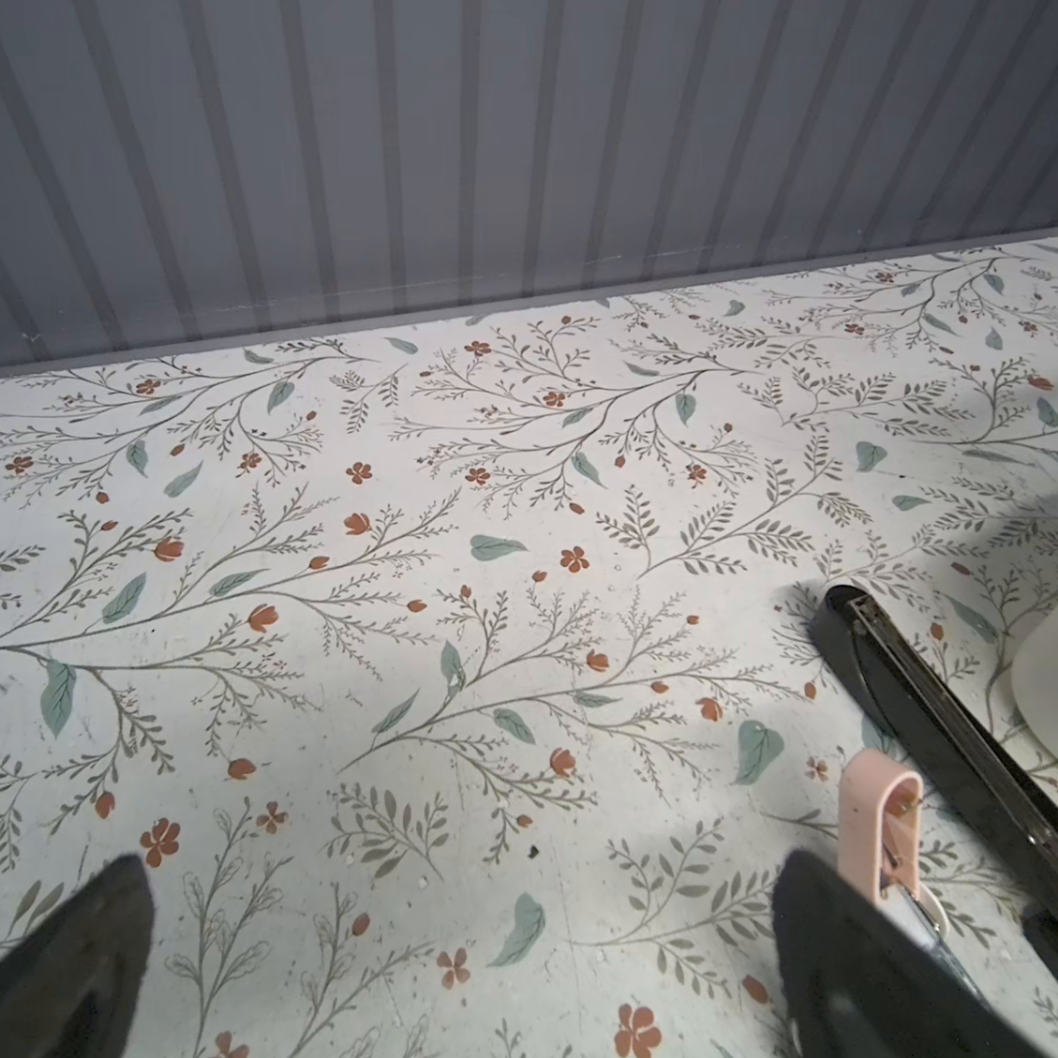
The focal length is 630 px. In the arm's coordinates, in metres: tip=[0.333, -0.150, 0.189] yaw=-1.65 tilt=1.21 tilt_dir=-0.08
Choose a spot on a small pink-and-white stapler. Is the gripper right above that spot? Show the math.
Small pink-and-white stapler: at (875, 821)
Spot straight below the gripper: (456, 1041)
Offset right in the picture ≈ 0.142 m
Offset up in the picture ≈ 0.048 m
Picture right, in the arm's axes = (cos(yaw), sin(yaw)) = (cos(-1.65), sin(-1.65)) = (-0.079, -0.997)
Picture up, in the arm's axes = (-sin(yaw), cos(yaw)) = (0.997, -0.079)
Move = offset right * picture right + offset up * picture up = 0.142 * (-0.079, -0.997) + 0.048 * (0.997, -0.079) = (0.037, -0.145) m
Goal = tip + move = (0.333, -0.150) + (0.037, -0.145) = (0.370, -0.295) m
Distance to move = sqrt(0.037^2 + (-0.145)^2) = 0.150 m
Lined up (within 0.02 m)? 0.150 >= 0.02, so no
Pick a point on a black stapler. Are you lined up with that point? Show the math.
Black stapler: at (971, 774)
Spot straight below the gripper: (456, 1041)
Offset right in the picture ≈ 0.211 m
Offset up in the picture ≈ 0.078 m
Picture right, in the arm's axes = (cos(yaw), sin(yaw)) = (cos(-1.65), sin(-1.65)) = (-0.079, -0.997)
Picture up, in the arm's axes = (-sin(yaw), cos(yaw)) = (0.997, -0.079)
Move = offset right * picture right + offset up * picture up = 0.211 * (-0.079, -0.997) + 0.078 * (0.997, -0.079) = (0.061, -0.217) m
Goal = tip + move = (0.333, -0.150) + (0.061, -0.217) = (0.394, -0.367) m
Distance to move = sqrt(0.061^2 + (-0.217)^2) = 0.225 m
Lined up (within 0.02 m)? 0.225 >= 0.02, so no
